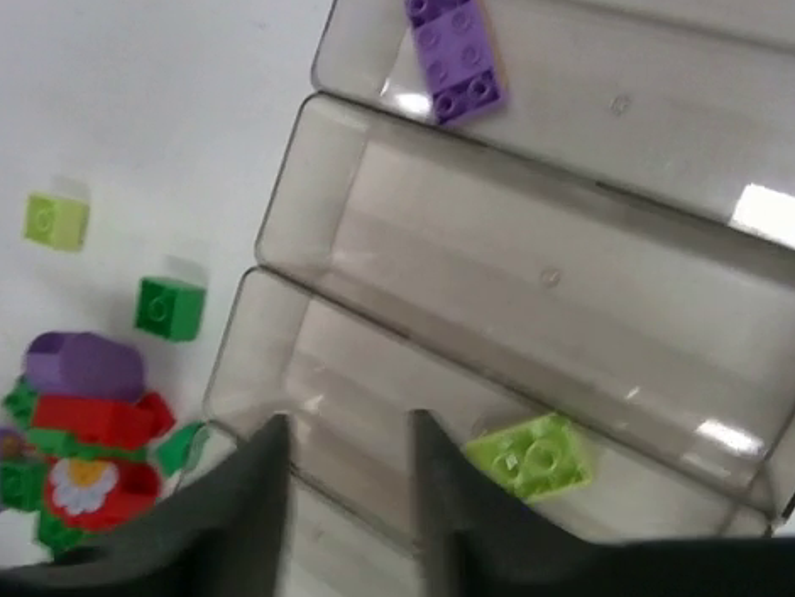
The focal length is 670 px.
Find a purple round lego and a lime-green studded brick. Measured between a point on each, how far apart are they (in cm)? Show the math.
Purple round lego: at (76, 364), depth: about 36.8 cm
Lime-green studded brick: at (54, 217), depth: about 41.4 cm
Offset in the image plane: about 9.6 cm
Depth offset = 41.4 - 36.8 = 4.6 cm
Straight-line distance = sqrt(offset in the image plane^2 + depth offset^2) = sqrt(9.6^2 + 4.6^2) = 10.6 cm
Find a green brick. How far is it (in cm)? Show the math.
Pixel: (21, 474)
Edge pixels: (22, 460), (22, 511)
Apparent size = 511 - 460 = 51 px
True size: about 3.6 cm
Distance from the camera = focal length * true size / apparent size = 670 * 3.6 / 51 = 47.3 cm
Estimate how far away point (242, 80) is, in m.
0.367
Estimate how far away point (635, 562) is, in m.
0.038
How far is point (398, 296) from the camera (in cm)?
33.1
